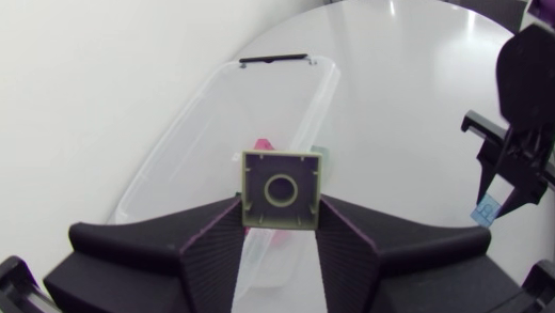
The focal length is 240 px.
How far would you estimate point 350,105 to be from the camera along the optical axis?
1.491 ft

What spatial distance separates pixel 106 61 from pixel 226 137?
1.203 feet

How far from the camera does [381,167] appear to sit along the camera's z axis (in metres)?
0.357

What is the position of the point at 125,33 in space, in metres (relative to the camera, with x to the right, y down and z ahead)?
(-0.366, -0.284, 0.439)

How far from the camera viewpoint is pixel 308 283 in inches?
11.52

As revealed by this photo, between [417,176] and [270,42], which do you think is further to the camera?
[270,42]

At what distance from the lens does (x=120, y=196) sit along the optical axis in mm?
530

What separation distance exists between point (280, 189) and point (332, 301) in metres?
0.048

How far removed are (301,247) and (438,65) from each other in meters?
0.480

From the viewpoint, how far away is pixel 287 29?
2.497 ft

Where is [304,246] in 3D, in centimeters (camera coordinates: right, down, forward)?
(3.8, 12.8, 32.7)

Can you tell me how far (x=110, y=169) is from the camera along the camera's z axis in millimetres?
495

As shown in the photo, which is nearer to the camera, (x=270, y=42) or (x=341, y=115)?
(x=341, y=115)

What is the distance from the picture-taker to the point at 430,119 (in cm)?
37.0

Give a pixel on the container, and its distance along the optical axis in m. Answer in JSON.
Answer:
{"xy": [205, 122], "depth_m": 0.334}

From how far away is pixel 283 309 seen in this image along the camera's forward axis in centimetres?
28.1

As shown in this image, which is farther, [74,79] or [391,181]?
[74,79]

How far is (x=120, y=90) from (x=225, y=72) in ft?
1.064
